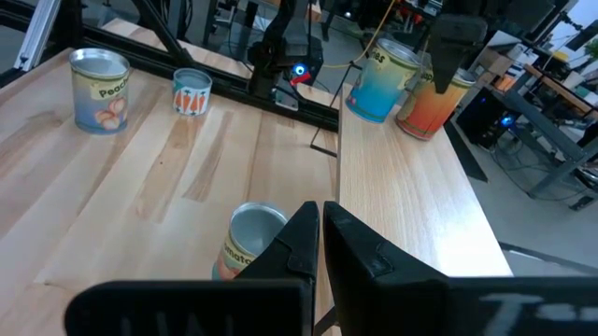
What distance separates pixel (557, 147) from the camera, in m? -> Estimated at 2.803 m.
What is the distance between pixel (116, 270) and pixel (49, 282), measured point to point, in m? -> I get 0.054 m.
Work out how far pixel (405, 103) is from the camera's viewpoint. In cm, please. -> 44.9 cm from the camera.
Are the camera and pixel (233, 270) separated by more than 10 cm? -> Yes.
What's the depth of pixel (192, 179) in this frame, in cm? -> Somewhere near 43.6 cm.
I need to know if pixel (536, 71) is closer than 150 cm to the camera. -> No.
